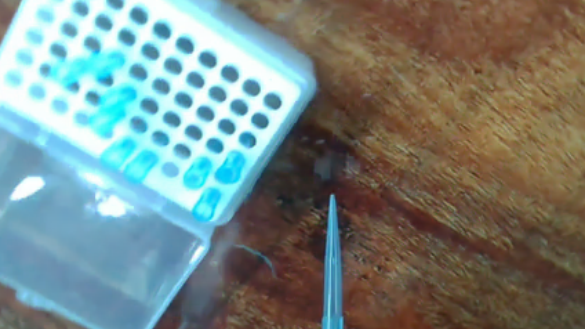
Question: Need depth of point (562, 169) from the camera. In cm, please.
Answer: 32 cm

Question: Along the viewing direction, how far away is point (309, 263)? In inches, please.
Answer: 14 in

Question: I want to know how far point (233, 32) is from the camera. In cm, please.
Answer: 26 cm

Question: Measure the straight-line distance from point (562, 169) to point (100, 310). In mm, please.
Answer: 265 mm

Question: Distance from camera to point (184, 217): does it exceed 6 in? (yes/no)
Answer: yes

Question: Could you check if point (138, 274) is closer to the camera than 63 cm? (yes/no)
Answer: yes

